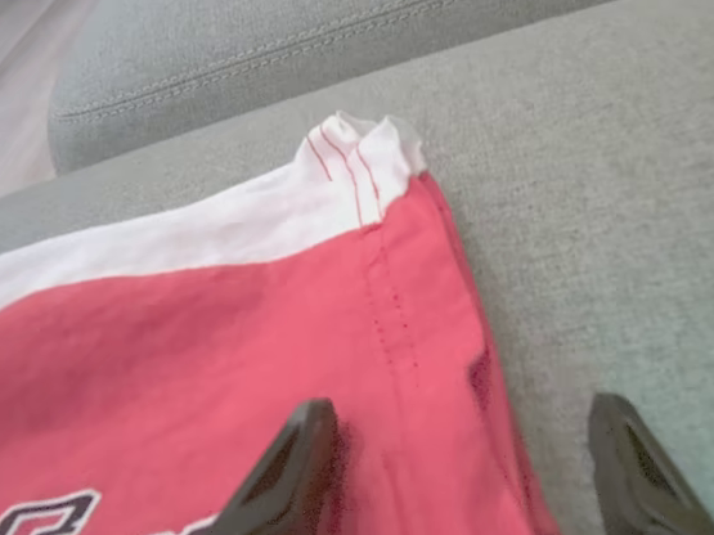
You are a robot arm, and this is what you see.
Camera-wise, the point at [605, 75] or the red cloth located at [14, 394], which is closer?

The red cloth located at [14, 394] is the nearer one.

Is it the point at [223, 374] or the point at [245, 64] that's closer to the camera?

The point at [223, 374], I think.

What is the depth value of the point at [453, 503] in cm?

I'd say 8.2 centimeters.

The point at [609, 458]: less than 5.1 centimeters from camera? (yes/no)

No.

How far is the point at [602, 398] away from the point at [453, 503] in cm?

~2.9 centimeters

From the camera, how far is the point at [602, 398] in cm?

It's roughly 9.2 centimeters from the lens.

